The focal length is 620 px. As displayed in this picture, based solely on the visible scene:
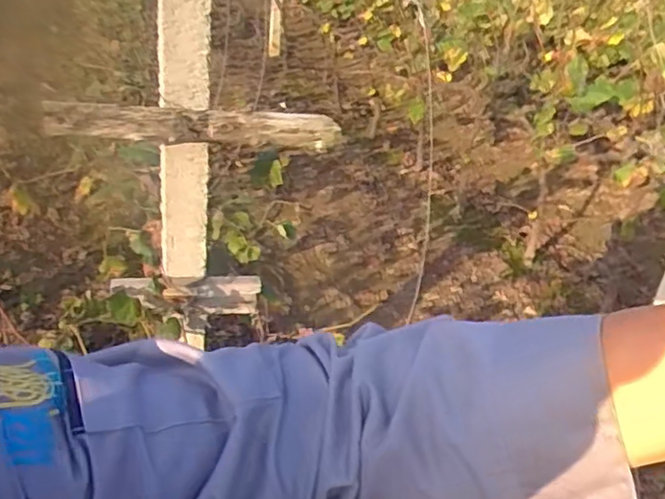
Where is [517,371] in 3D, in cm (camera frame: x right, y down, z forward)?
(8.7, 5.8, 29.4)

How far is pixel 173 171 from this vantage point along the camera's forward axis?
4.114 feet

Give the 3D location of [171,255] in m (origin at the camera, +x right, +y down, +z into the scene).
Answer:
(-0.361, 0.014, 1.397)

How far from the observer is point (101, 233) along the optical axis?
8.261 ft

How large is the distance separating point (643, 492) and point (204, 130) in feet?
6.018

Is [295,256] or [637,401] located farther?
[295,256]

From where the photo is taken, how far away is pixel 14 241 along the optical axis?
2.198 m

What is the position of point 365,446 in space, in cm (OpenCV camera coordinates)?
(1.6, 9.8, 31.0)

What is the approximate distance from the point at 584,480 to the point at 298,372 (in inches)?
5.88

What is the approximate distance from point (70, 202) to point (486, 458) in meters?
2.472

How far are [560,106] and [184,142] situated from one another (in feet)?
5.888

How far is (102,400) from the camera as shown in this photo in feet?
0.911

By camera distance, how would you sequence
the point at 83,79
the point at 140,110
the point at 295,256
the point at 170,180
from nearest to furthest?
the point at 140,110 → the point at 170,180 → the point at 83,79 → the point at 295,256

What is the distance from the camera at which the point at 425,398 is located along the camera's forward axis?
30.4cm

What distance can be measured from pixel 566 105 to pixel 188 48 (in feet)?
5.975

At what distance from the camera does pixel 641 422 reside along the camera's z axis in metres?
0.262

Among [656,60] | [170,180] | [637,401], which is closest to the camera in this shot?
[637,401]

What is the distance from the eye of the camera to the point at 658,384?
0.839ft

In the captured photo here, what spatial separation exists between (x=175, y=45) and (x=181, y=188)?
0.961 ft

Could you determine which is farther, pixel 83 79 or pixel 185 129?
pixel 83 79

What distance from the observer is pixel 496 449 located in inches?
11.31

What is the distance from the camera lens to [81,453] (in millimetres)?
268
